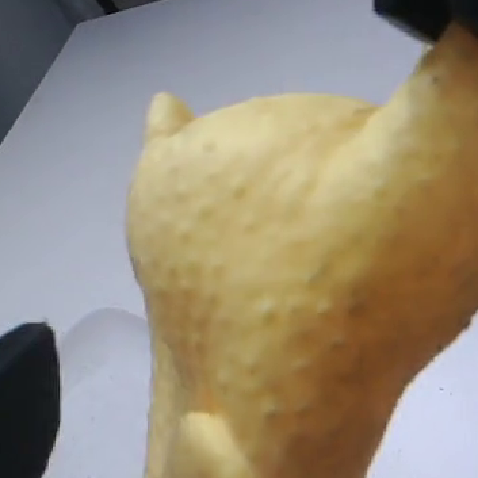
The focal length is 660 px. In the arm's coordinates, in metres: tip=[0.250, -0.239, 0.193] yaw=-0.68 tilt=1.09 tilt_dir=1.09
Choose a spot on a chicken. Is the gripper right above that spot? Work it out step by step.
Chicken: at (308, 331)
Going straight down, the gripper lands at: (286, 395)
Gap right in the picture ~ 0.013 m
Gap up in the picture ~ -0.007 m, after correcting for the viewing angle (in raw pixels, the point is above the landing spot)
Picture right, in the arm's axes = (cos(yaw), sin(yaw)) = (cos(-0.68), sin(-0.68)) = (0.778, -0.629)
Picture up, in the arm's axes = (-sin(yaw), cos(yaw)) = (0.629, 0.778)
Move = gap right * picture right + gap up * picture up = 0.013 * (0.778, -0.629) + (-0.007) * (0.629, 0.778) = (0.006, -0.014) m
New position = tip + move = (0.250, -0.239) + (0.006, -0.014) = (0.256, -0.253) m
Length of the move = sqrt(0.006**2 + (-0.014)**2) = 0.015 m
Lined up (within 0.02 m)? 0.015 < 0.02, so yes
